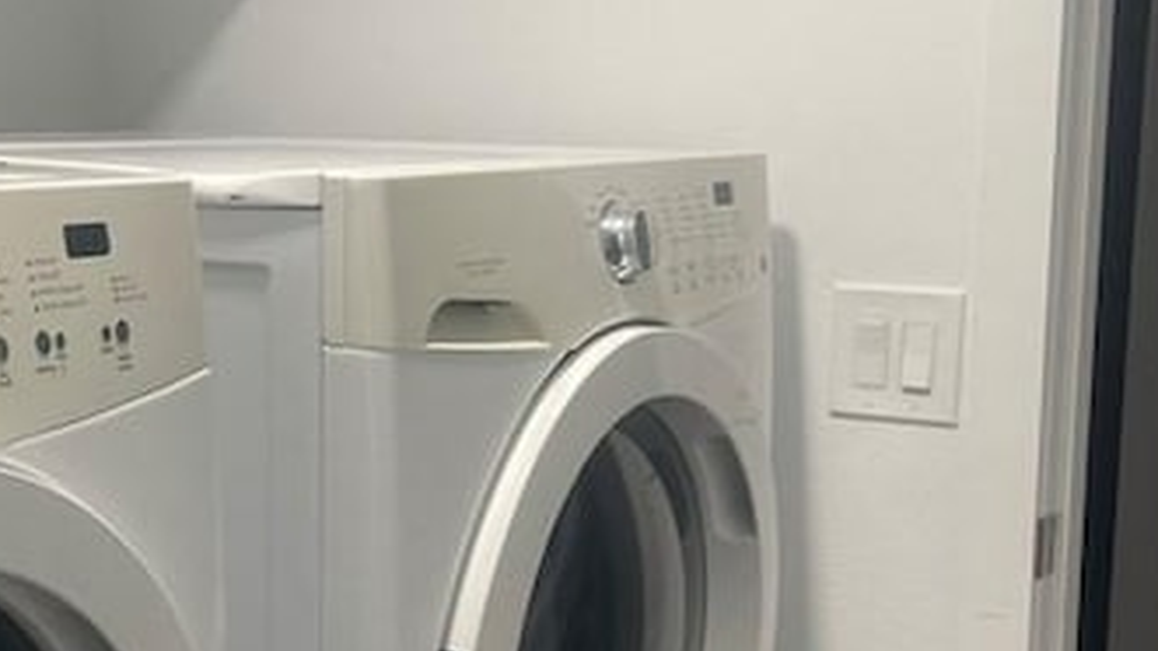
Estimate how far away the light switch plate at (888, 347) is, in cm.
206.1
